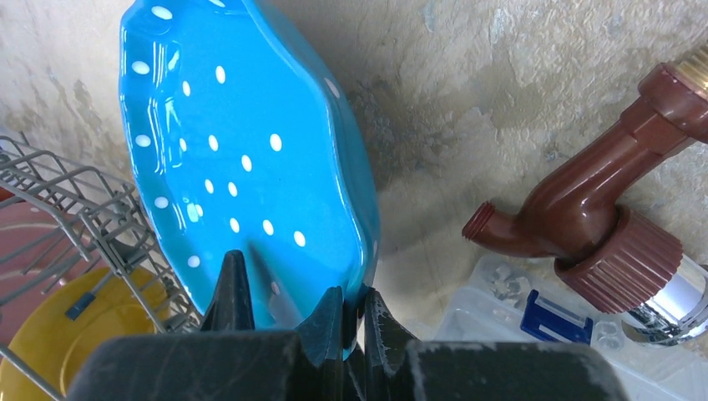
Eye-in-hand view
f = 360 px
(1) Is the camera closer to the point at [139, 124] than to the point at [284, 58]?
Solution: No.
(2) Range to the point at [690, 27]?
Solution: 11 centimetres.
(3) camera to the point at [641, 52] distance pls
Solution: 12 centimetres.
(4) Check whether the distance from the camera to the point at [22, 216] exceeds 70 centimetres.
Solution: No.
